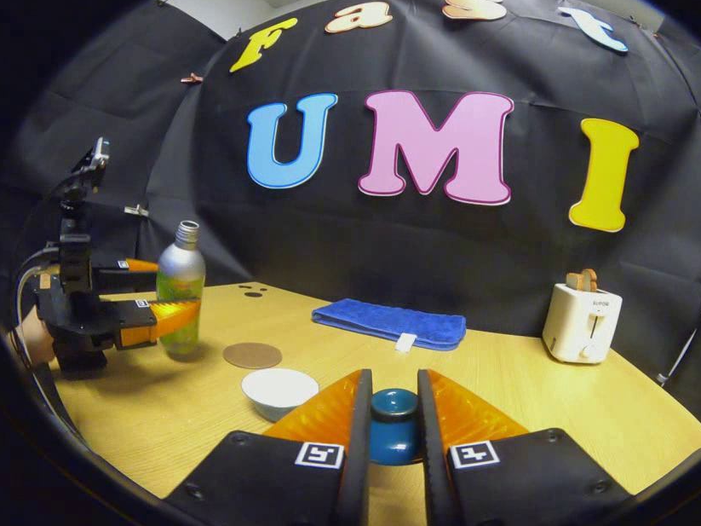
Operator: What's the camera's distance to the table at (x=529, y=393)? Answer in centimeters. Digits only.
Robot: 30.5
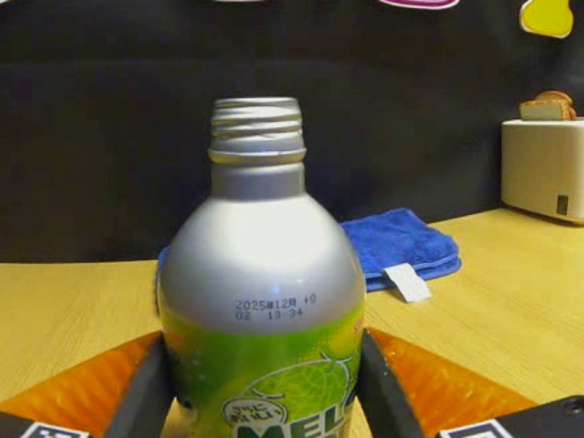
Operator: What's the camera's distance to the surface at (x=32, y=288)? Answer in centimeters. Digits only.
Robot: 37.5
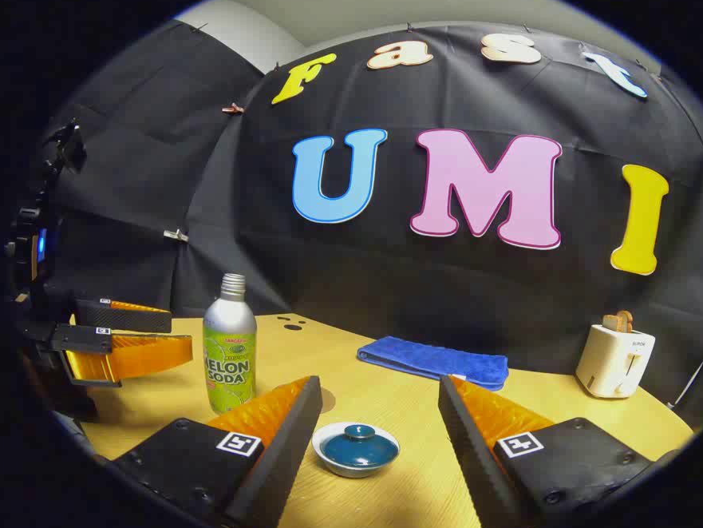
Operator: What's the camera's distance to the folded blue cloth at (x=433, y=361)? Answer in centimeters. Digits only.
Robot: 53.4
